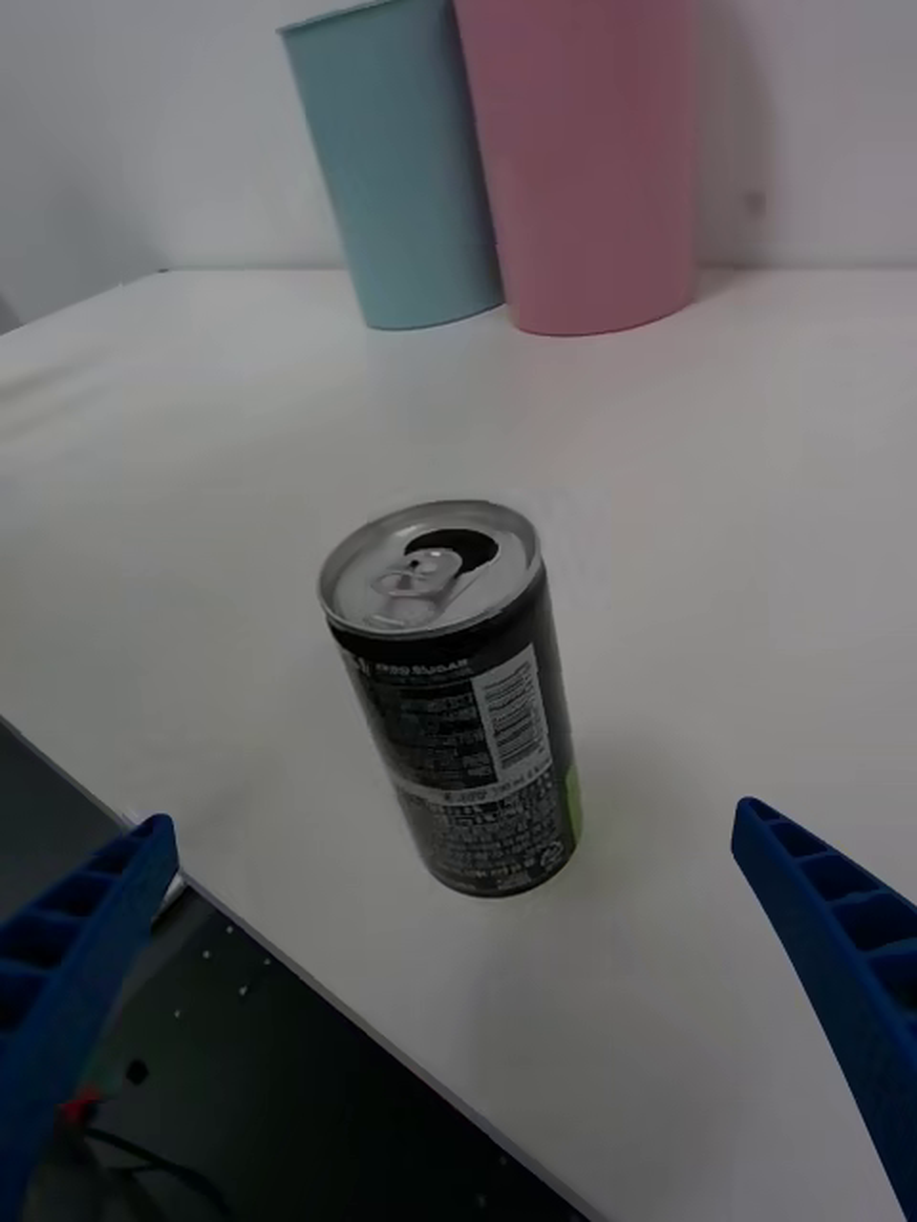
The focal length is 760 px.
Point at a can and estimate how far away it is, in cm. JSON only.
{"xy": [465, 707], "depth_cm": 16.6}
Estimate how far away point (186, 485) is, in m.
0.483
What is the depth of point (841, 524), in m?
0.318
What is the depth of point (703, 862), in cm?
21.0
